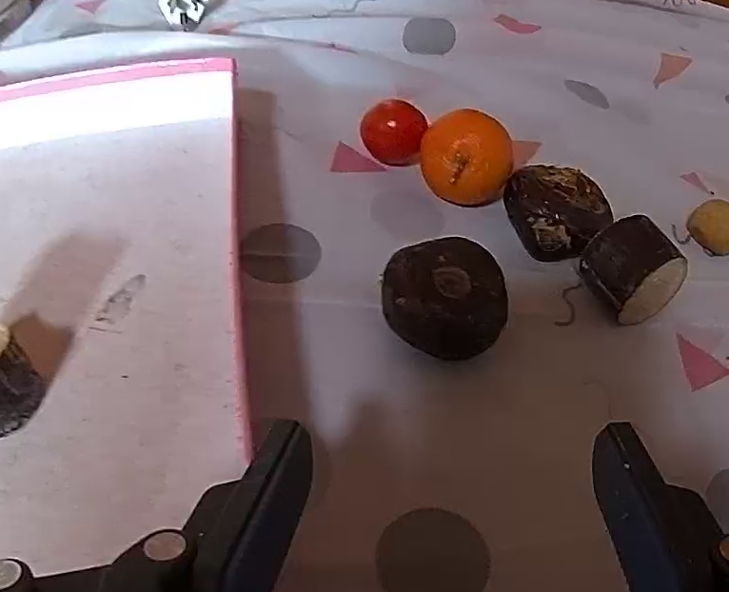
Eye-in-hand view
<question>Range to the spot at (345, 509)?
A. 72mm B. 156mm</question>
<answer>B</answer>
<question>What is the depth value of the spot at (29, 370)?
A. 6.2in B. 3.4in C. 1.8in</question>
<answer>A</answer>
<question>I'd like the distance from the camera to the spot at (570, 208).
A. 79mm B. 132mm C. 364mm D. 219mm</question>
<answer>D</answer>
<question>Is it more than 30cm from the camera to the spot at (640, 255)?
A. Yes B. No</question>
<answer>B</answer>
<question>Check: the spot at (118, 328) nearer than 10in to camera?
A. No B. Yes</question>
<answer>B</answer>
